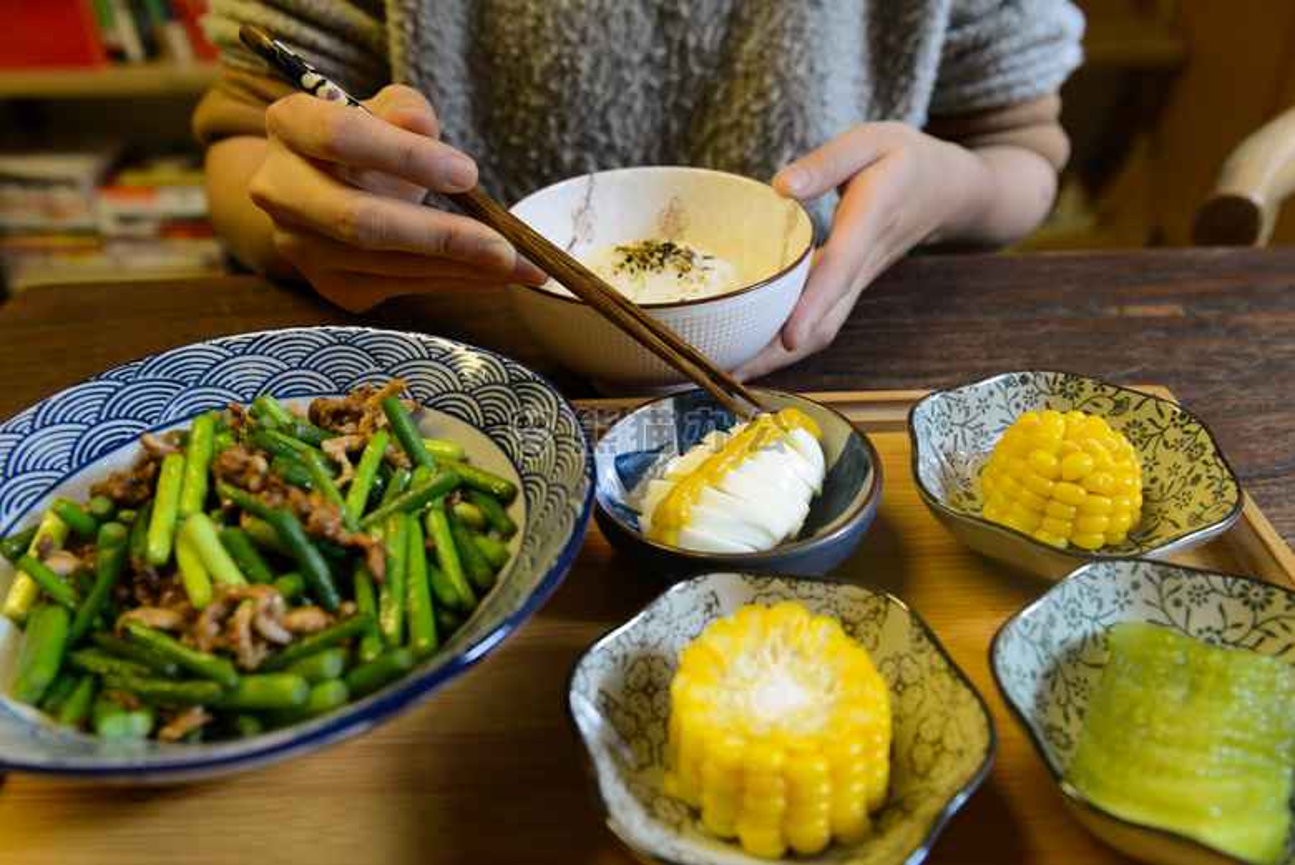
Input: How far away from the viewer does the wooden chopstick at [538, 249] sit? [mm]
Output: 330 millimeters
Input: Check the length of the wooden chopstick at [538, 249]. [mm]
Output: 215 millimeters
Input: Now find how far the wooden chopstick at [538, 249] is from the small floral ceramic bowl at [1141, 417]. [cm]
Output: 21 centimeters
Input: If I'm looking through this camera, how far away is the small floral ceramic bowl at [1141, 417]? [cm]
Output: 34 centimeters
